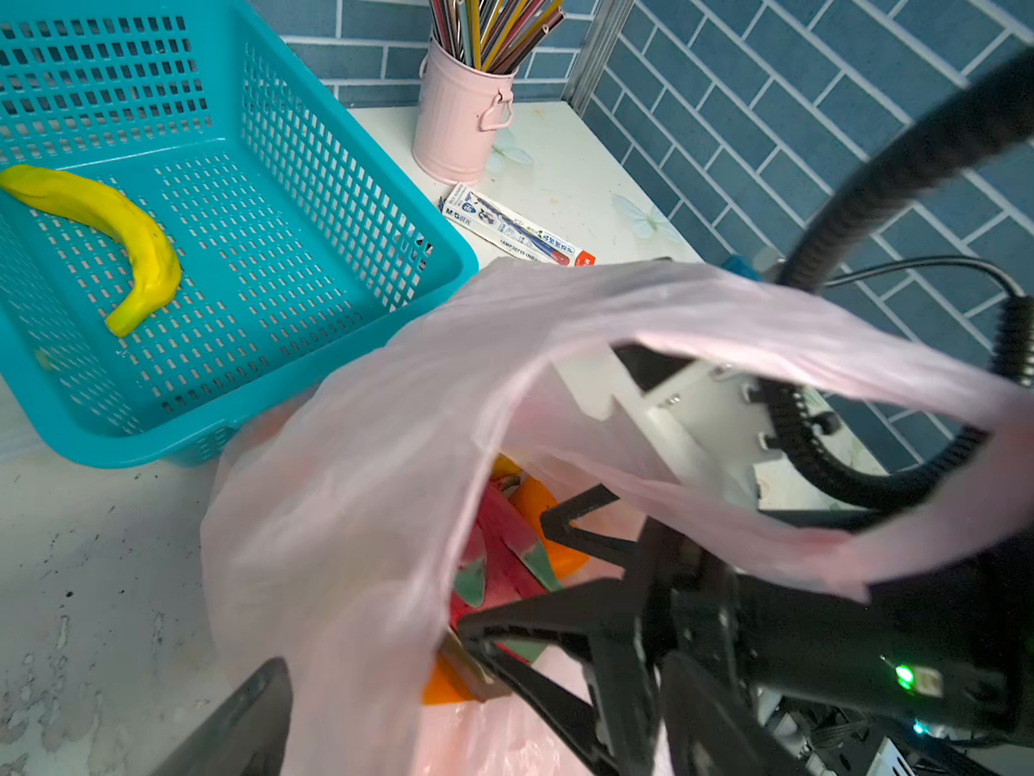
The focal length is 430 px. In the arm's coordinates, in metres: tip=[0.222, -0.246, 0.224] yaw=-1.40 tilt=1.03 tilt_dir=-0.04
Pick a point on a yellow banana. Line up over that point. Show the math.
Yellow banana: pixel (73, 198)
Where the gripper would land: (354, 692)
Gap right in the image: about -0.246 m
Gap up in the image: about 0.302 m
Image right, in the arm's axes = (cos(yaw), sin(yaw)) = (cos(-1.40), sin(-1.40)) = (0.170, -0.985)
Image up, in the arm's axes = (-sin(yaw), cos(yaw)) = (0.985, 0.170)
Move = gap right * image right + gap up * image up = -0.246 * (0.170, -0.985) + 0.302 * (0.985, 0.170) = (0.256, 0.294) m
Target = tip + move = (0.222, -0.246) + (0.256, 0.294) = (0.478, 0.048) m
Distance to move = sqrt(0.256^2 + 0.294^2) = 0.390 m
Already lined up (within 0.02 m)? 0.390 >= 0.02, so no
